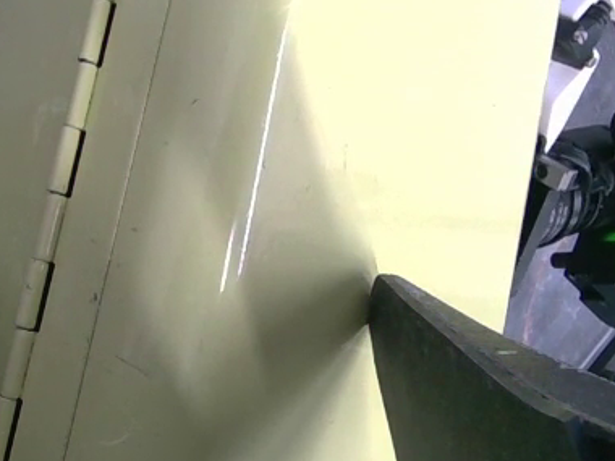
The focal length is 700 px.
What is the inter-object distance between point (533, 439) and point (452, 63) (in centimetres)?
10.3

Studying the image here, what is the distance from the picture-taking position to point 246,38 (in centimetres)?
11.7

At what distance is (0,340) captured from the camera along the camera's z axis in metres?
0.120

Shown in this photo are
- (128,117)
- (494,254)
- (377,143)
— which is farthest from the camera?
(494,254)

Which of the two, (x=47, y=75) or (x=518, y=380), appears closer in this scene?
(x=518, y=380)

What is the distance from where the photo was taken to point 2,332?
121 mm

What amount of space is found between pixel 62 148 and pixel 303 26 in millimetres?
48

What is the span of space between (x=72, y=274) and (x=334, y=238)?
1.99 inches

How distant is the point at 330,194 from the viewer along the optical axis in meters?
0.136

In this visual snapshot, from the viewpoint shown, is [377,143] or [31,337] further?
[377,143]

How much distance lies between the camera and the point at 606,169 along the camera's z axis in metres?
0.393

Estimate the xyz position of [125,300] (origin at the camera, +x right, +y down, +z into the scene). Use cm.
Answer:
(-3.0, 1.1, 11.1)

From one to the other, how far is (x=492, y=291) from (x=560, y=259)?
27.3cm

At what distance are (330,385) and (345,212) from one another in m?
0.034

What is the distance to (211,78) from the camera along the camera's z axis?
115mm

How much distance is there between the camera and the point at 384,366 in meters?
0.143

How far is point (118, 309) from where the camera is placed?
111 mm

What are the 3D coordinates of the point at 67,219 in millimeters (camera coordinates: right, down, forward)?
(-43, -2, 119)

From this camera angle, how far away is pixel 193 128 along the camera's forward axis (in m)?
0.114

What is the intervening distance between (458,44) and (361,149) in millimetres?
48

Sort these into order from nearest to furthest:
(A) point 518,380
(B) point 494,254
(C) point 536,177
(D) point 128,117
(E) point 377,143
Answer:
(A) point 518,380, (D) point 128,117, (E) point 377,143, (B) point 494,254, (C) point 536,177

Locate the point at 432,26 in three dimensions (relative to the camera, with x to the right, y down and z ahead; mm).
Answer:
(27, -45, 161)

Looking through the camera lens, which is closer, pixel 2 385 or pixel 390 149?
pixel 2 385
